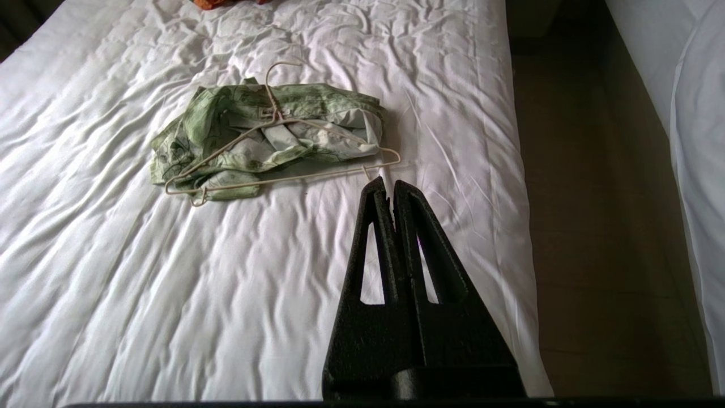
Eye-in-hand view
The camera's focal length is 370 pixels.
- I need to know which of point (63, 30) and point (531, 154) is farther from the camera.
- Point (531, 154)
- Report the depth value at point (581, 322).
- 1.129 metres
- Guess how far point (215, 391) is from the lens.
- 0.468 metres
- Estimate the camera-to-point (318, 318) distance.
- 0.513 metres
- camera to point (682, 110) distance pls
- 0.902 metres
